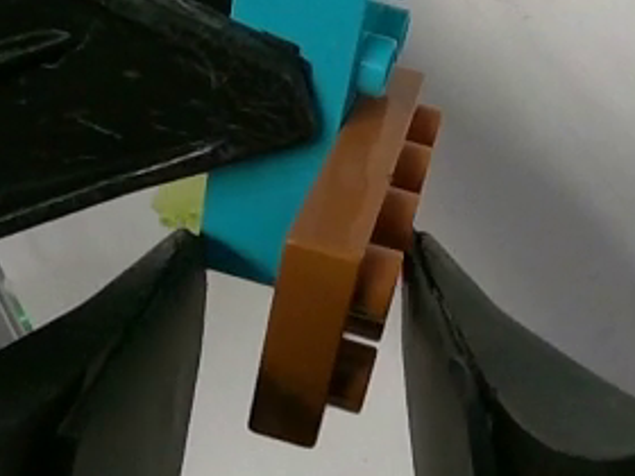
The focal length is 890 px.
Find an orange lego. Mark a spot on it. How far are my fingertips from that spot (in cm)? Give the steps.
Where the fingertips would meet: pixel (303, 253), depth ≈ 14.9 cm
Orange lego: pixel (352, 230), depth ≈ 11.5 cm
Ahead = object depth − fingertip depth = 11.5 − 14.9 = -3.4 cm
Right of the fingertips ≈ 0.8 cm
Down from the fingertips ≈ -0.7 cm
Total distance = √(ahead² + right² + down²) = √((-3.4)² + 0.8² + (-0.7)²) = 3.6 cm
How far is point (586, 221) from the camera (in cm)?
30.7
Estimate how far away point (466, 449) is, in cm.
7.5
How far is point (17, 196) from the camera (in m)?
0.133
